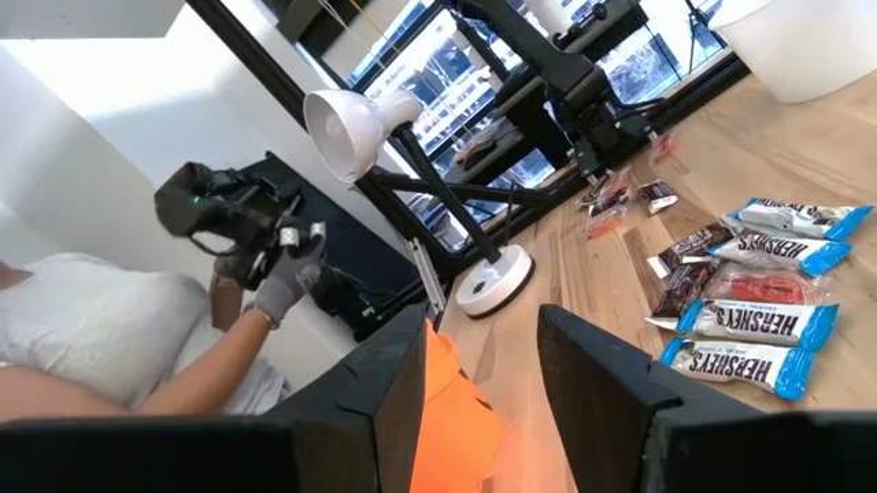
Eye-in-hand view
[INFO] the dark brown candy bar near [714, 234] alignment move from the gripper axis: 0.224 meters right, then 0.070 meters down
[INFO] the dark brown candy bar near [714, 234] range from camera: 0.387 meters
